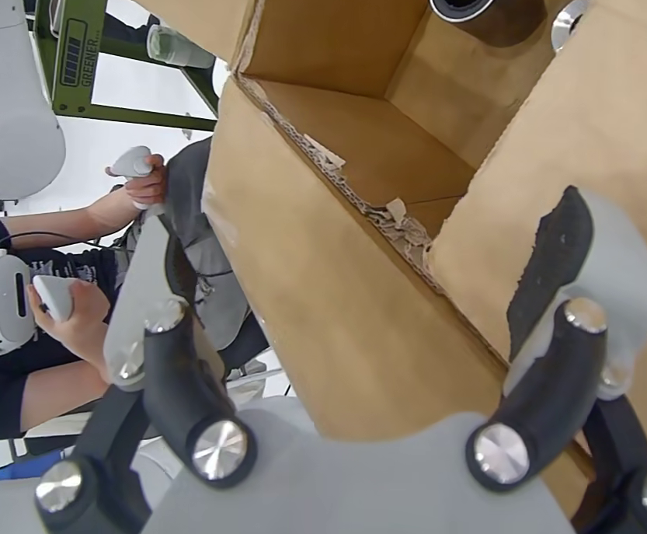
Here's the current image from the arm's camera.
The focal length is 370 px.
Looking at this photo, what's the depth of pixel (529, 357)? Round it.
7 centimeters.

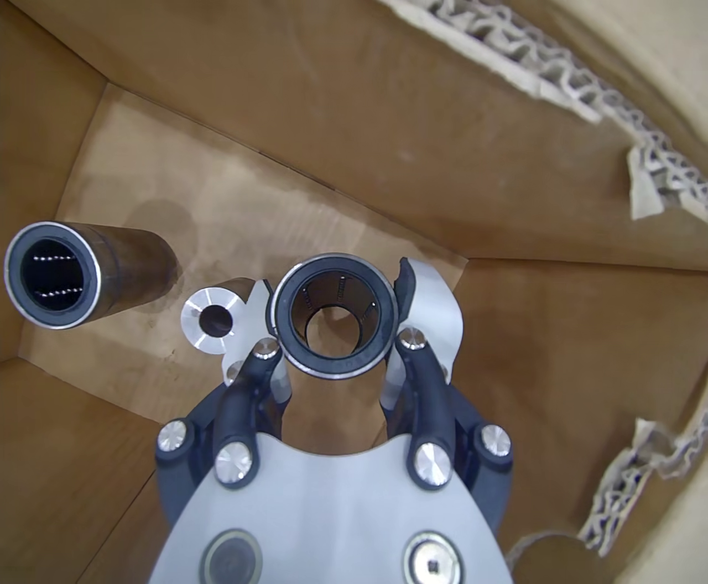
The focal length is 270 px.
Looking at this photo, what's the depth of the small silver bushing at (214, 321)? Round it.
15 centimeters.

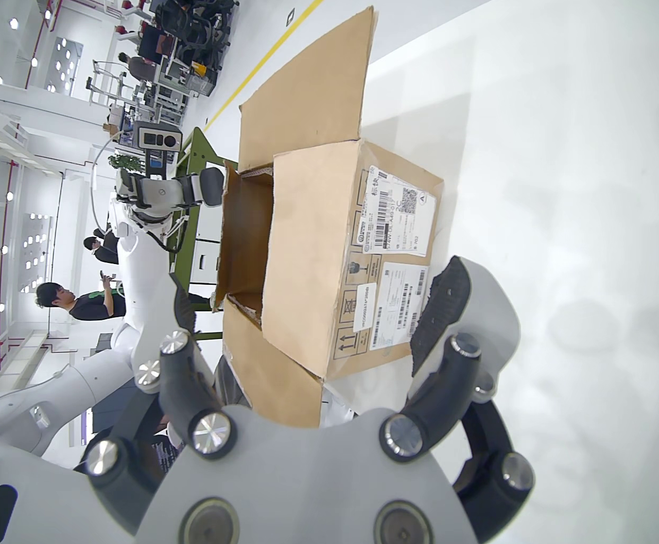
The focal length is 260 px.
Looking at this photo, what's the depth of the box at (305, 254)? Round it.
27 centimeters.

